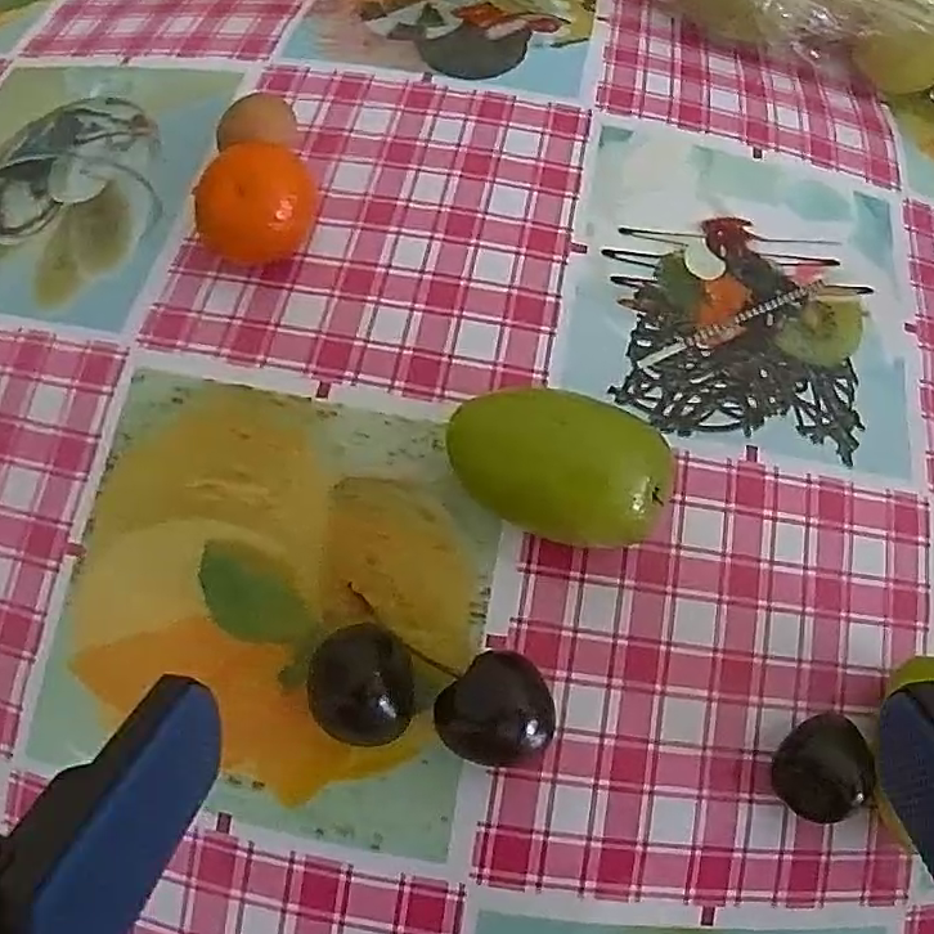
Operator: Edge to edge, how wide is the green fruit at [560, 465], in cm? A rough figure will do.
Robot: 4 cm
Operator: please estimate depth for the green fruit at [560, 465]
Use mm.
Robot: 182 mm
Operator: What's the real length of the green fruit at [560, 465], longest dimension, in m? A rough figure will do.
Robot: 0.06 m
